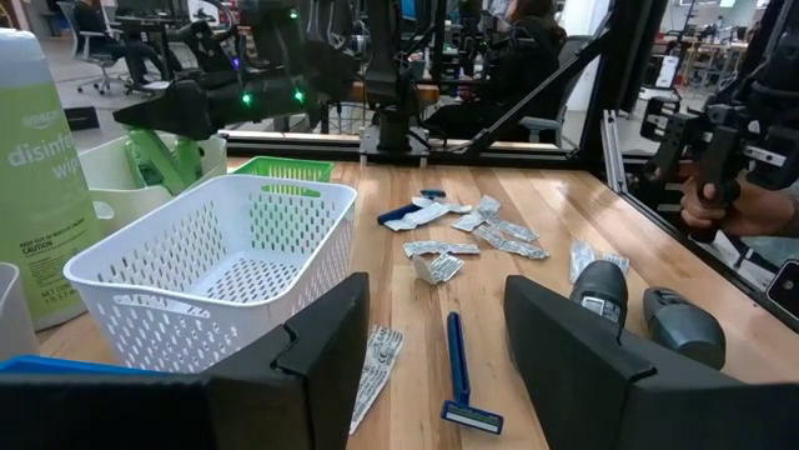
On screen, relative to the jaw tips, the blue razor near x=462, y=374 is lower.
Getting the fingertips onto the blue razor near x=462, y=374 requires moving 1.2 inches right, 5.1 inches down and 5.0 inches forward.
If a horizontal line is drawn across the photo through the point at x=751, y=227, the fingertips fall below it.
